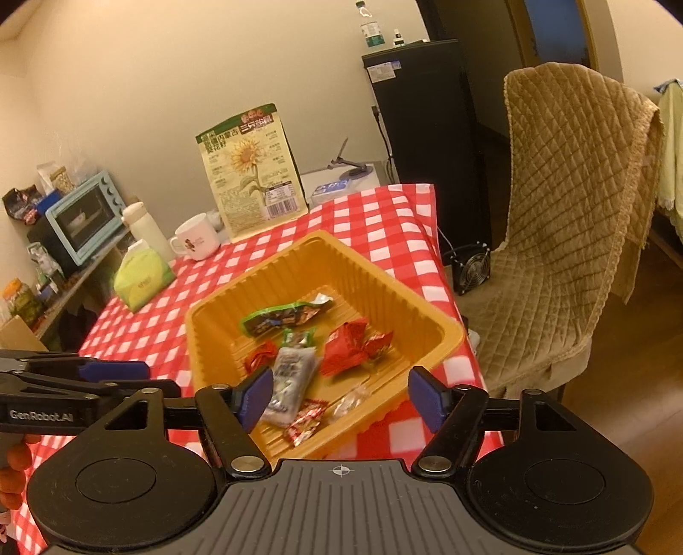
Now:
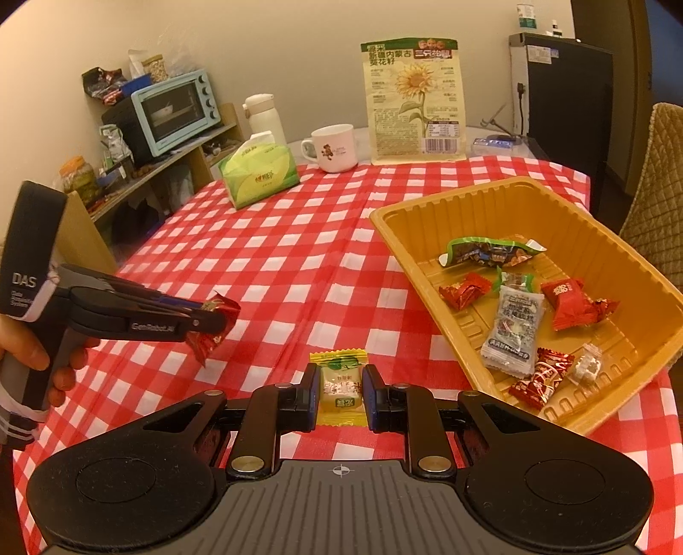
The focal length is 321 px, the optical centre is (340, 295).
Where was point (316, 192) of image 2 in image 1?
[185, 285]
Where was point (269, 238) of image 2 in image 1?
[150, 337]
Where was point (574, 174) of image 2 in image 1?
[416, 187]
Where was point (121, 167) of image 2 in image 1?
[51, 282]
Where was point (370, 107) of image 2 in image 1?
[215, 193]
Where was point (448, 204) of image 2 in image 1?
[244, 285]
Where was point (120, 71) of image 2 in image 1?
[34, 187]
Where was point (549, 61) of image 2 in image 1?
[392, 75]
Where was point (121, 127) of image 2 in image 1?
[45, 244]
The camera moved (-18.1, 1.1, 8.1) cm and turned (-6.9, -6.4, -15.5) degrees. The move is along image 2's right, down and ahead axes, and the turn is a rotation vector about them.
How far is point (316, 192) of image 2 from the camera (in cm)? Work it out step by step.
Match in image 1: (185, 285)
Lens distortion: too large to triangulate
Depth by eye ≈ 54.3 cm
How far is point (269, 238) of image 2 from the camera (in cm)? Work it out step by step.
Match in image 1: (150, 337)
Lens distortion: too large to triangulate
Depth by eye ≈ 45.4 cm
